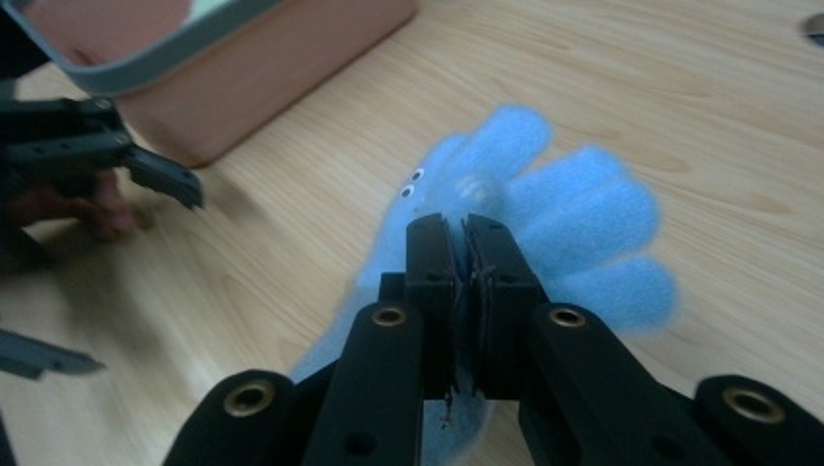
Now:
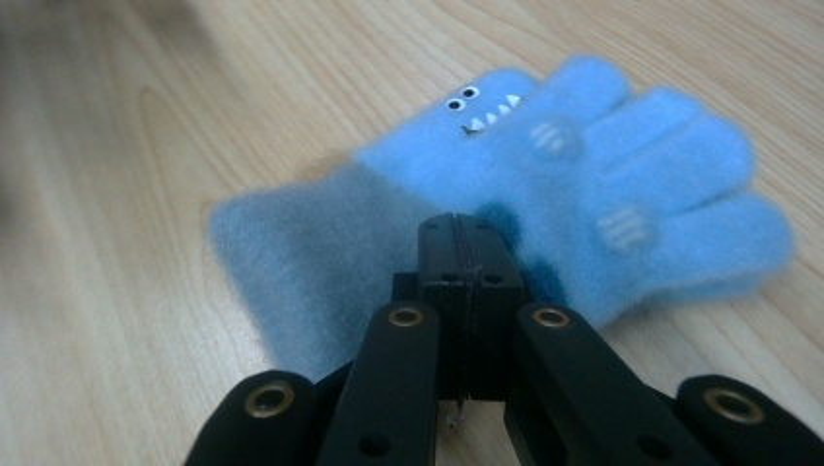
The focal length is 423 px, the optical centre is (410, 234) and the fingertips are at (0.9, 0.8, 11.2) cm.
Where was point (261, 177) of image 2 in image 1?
[313, 319]
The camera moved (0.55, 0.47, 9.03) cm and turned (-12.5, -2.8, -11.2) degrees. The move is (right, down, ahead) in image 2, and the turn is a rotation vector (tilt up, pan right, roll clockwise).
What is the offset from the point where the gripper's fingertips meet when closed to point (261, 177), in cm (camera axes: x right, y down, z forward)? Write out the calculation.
In image 1: (313, 319)
Lens distortion: small
Corrected for the turn = (313, 319) rotated by (12.5, 2.8, 11.2) degrees = (330, 208)
Parallax in x = 330 − 261 = 69 px
Pixels from centre = 330 − 410 = -80 px
Depth = (focal length × move right − pixels from centre × move ahead) / parallax = (423 × 0.55 − (-80) × 9.03) / 69 = (232.65 − (-722.4)) / 69 = 955.05 / 69 = 13.8 cm
Right of the camera = (x − centre x) × depth / focal length = (261 − 410) × 13.8 / 423 = -4.9 cm
Down from the camera = (y − centre y) × depth / focal length = (177 − 234) × 13.8 / 423 = -1.9 cm
Offset = (right, down, depth) − fingertips = (-4.9, -1.9, 13.8) − (0.9, 0.8, 11.2) = (-5.8, -2.7, 2.6) cm
Would closing now pinch that exact spot? no
